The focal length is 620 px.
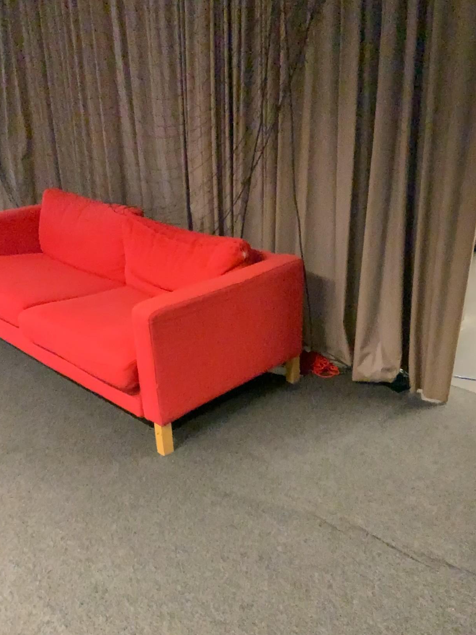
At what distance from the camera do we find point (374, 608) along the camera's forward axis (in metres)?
1.78

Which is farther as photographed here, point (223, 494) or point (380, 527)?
point (223, 494)

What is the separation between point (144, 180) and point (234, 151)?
0.91 metres

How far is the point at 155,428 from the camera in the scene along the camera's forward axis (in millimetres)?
2499

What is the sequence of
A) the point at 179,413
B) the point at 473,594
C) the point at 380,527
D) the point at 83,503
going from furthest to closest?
the point at 179,413 > the point at 83,503 > the point at 380,527 > the point at 473,594

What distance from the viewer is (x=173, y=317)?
2395 millimetres

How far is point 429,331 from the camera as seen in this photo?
2.73 metres

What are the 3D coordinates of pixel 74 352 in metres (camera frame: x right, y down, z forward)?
(-0.69, 0.15, 2.65)

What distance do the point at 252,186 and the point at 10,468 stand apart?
1716 mm

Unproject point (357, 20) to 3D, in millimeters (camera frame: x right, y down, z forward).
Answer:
(490, -1222, 2571)

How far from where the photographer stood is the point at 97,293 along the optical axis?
317cm

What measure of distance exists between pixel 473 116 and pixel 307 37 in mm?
825

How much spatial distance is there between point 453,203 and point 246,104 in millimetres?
1115

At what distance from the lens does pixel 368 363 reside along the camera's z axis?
9.78 feet

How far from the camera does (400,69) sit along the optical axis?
2.52m

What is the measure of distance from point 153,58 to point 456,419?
8.19ft

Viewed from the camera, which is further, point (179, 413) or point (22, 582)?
point (179, 413)

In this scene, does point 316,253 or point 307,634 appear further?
point 316,253

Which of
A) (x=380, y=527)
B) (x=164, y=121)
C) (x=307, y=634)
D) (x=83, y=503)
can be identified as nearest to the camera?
(x=307, y=634)

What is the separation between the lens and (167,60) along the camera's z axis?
342 centimetres

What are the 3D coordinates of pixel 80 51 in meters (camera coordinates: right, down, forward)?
(-0.98, -1.65, 3.93)

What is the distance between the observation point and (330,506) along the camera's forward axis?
220 cm

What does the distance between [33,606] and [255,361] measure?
1.33 meters
